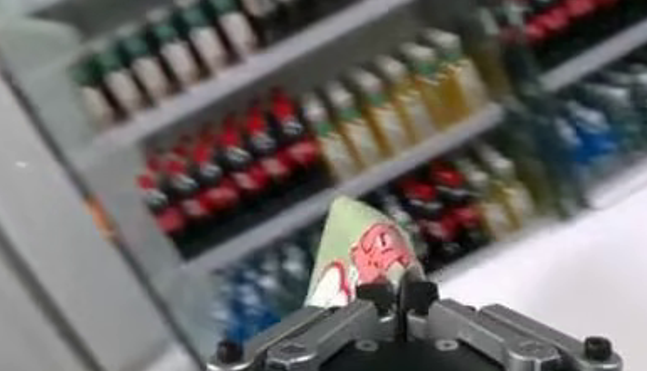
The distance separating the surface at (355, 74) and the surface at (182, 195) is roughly 53 cm.
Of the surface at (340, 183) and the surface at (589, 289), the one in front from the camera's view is the surface at (589, 289).
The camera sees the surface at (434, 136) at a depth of 134 cm.
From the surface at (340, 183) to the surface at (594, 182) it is 67 cm.
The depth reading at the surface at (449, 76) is 133 cm.
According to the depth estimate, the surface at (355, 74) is 143 cm from the camera.
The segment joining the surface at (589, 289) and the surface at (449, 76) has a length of 86 cm.
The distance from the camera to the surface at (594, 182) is 141 cm.
